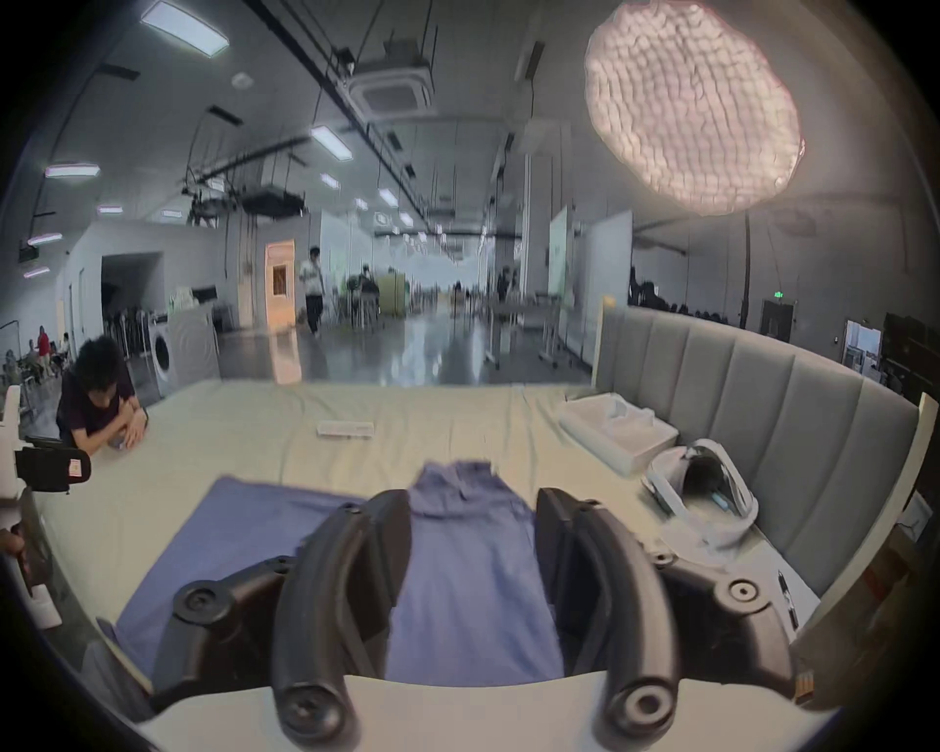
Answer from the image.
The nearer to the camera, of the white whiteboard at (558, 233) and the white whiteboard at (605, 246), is the white whiteboard at (605, 246).
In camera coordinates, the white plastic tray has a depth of 24.0 inches.
